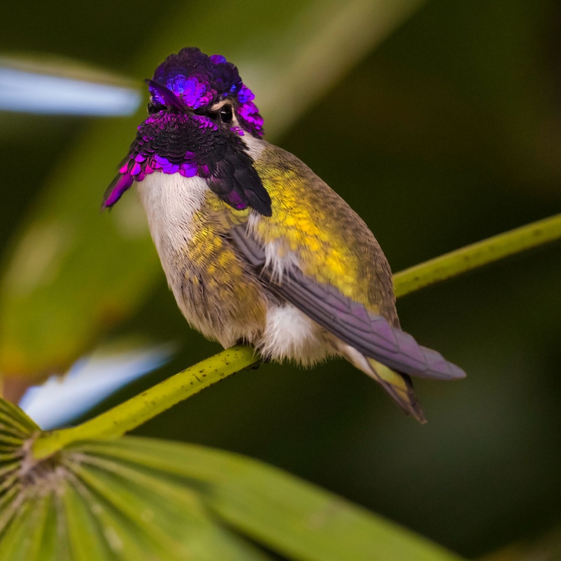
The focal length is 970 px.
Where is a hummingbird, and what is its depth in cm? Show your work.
Location: (262, 236)
Endpoints: (148, 80), (424, 421)
Span in pixels = √((424 - 148)² + (421 - 80)²) = 439 px
Physical span ≈ 6.9 cm
Distance = focal length × physical span / span in pixels = 970 × 6.9 / 439 = 15.2 cm
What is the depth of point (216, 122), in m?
0.151
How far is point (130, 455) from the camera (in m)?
0.119
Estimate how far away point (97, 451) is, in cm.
12.2
